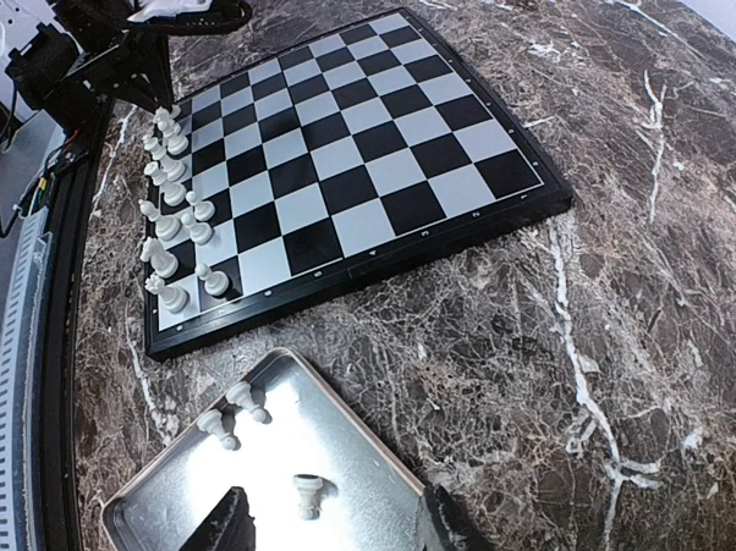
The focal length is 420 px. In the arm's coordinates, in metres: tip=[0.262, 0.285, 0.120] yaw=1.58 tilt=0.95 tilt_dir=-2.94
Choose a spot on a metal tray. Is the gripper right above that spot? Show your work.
Metal tray: at (360, 543)
Going straight down, the gripper lands at: (395, 499)
Error right in the picture ≈ -0.018 m
Error up in the picture ≈ -0.022 m
Picture right, in the arm's axes = (cos(yaw), sin(yaw)) = (cos(1.58), sin(1.58)) = (-0.009, 1.000)
Picture up, in the arm's axes = (-sin(yaw), cos(yaw)) = (-1.000, -0.009)
Move = error right × picture right + error up × picture up = -0.018 × (-0.009, 1.000) + (-0.022) × (-1.000, -0.009) = (0.022, -0.018) m
New position = tip + move = (0.262, 0.285) + (0.022, -0.018) = (0.284, 0.267) m
Distance to move = √(0.022² + (-0.018)²) = 0.028 m
Lined up (within 0.02 m)? 0.028 ≥ 0.02, so no
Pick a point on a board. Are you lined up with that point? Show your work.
Board: at (353, 158)
Going straight down, the gripper lands at: (395, 499)
Error right in the picture ≈ -0.011 m
Error up in the picture ≈ 0.208 m
Picture right, in the arm's axes = (cos(yaw), sin(yaw)) = (cos(1.58), sin(1.58)) = (-0.009, 1.000)
Picture up, in the arm's axes = (-sin(yaw), cos(yaw)) = (-1.000, -0.009)
Move = error right × picture right + error up × picture up = -0.011 × (-0.009, 1.000) + 0.208 × (-1.000, -0.009) = (-0.208, -0.013) m
New position = tip + move = (0.262, 0.285) + (-0.208, -0.013) = (0.054, 0.272) m
Distance to move = √((-0.208)² + (-0.013)²) = 0.208 m
Lined up (within 0.02 m)? 0.208 ≥ 0.02, so no
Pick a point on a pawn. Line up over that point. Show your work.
Pawn: at (199, 231)
Going straight down, the gripper lands at: (395, 499)
Error right in the picture ≈ -0.118 m
Error up in the picture ≈ 0.168 m
Picture right, in the arm's axes = (cos(yaw), sin(yaw)) = (cos(1.58), sin(1.58)) = (-0.009, 1.000)
Picture up, in the arm's axes = (-sin(yaw), cos(yaw)) = (-1.000, -0.009)
Move = error right × picture right + error up × picture up = -0.118 × (-0.009, 1.000) + 0.168 × (-1.000, -0.009) = (-0.167, -0.120) m
New position = tip + move = (0.262, 0.285) + (-0.167, -0.120) = (0.095, 0.165) m
Distance to move = √((-0.167)² + (-0.120)²) = 0.206 m
Lined up already (within 0.02 m)? 0.206 ≥ 0.02, so no
